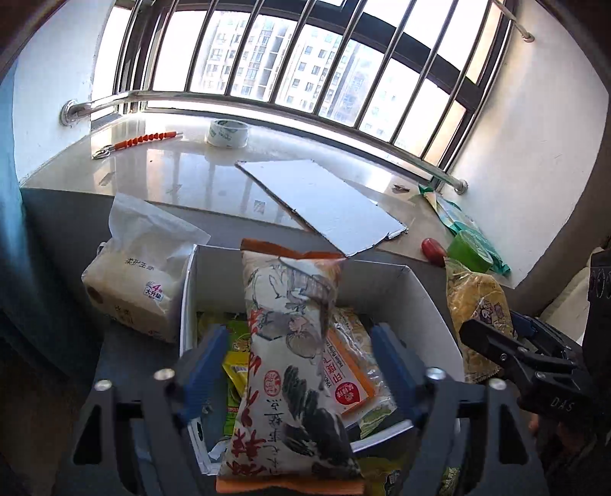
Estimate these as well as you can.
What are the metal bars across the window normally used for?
Safety, to prevent falls or break-ins
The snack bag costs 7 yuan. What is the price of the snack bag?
7 yuan
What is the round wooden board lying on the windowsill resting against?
The flat board on the windowsill is not round; it is rectangular with a whitish surface.
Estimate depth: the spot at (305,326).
~111mm
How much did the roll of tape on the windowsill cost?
The photo doesn't show what the roll of tape cost, so I can't tell.
